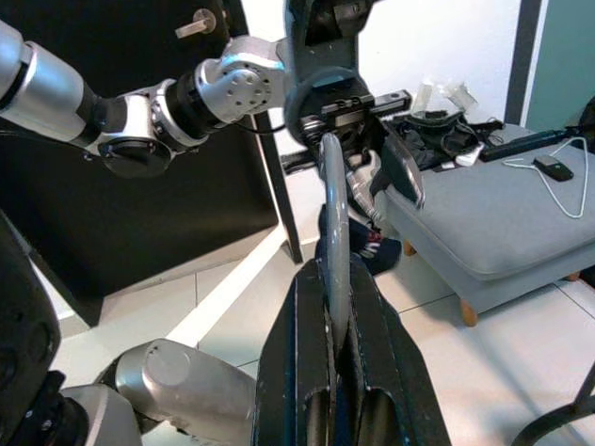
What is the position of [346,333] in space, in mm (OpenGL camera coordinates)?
(10, -22, -77)

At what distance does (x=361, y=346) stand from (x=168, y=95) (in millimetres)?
356

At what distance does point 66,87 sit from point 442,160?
97.2 centimetres

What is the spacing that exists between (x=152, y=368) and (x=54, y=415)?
116 millimetres

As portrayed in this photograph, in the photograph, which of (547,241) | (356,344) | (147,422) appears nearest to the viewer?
(356,344)

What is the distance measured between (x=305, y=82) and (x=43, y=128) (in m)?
0.23

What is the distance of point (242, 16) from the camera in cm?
99.0

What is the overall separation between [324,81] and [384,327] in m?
0.22

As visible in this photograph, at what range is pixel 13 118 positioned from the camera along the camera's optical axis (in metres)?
0.30

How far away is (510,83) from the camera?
3.884ft

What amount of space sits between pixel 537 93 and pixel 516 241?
0.64m

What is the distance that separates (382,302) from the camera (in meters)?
0.08

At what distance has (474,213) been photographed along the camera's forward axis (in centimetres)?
92.4

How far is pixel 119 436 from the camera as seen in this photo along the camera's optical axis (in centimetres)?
31.3

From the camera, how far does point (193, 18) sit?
3.418 ft

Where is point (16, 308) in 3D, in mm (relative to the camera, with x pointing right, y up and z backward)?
(-159, -48, -215)

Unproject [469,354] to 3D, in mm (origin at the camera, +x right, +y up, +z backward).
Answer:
(453, -347, -1002)

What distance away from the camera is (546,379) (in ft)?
3.00

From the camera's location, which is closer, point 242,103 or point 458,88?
point 242,103

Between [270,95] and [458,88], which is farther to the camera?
[458,88]

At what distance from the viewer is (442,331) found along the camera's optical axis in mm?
1070

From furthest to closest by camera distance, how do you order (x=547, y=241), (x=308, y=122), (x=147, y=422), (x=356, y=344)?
1. (x=547, y=241)
2. (x=147, y=422)
3. (x=308, y=122)
4. (x=356, y=344)

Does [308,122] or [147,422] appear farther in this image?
[147,422]
